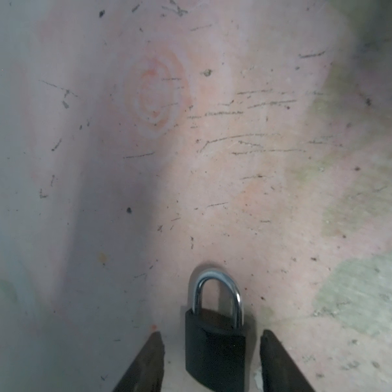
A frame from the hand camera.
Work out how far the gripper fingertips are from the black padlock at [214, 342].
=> 0.005 meters
